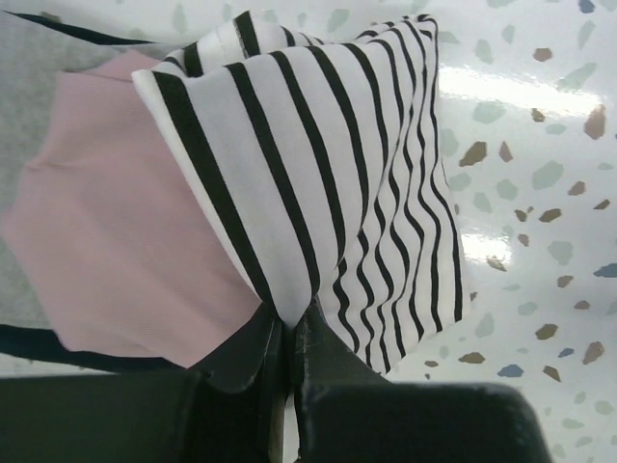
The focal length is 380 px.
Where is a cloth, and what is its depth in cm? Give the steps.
Location: (133, 277)
Endpoints: (56, 92), (171, 360)
Size in pixels = √((171 - 56)² + (360 - 92)²) = 292 px
Physical size ≈ 18.1 cm
Depth = focal length × physical size / size in pixels = 380 × 18.1 / 292 = 23.6 cm
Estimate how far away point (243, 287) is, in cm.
24.1
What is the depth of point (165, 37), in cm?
24.6
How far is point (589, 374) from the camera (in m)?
0.285
